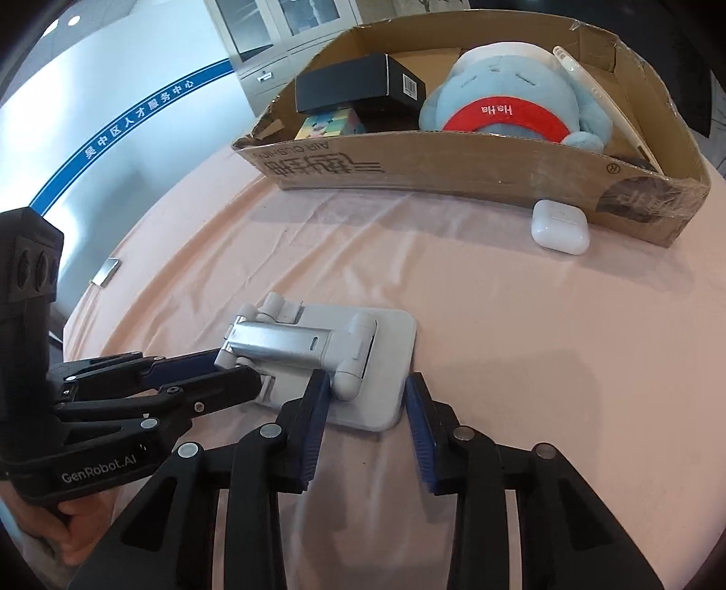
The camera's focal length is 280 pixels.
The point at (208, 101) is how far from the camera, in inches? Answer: That's 39 inches.
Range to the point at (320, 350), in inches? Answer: 5 inches or so.
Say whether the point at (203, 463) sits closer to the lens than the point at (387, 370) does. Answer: Yep
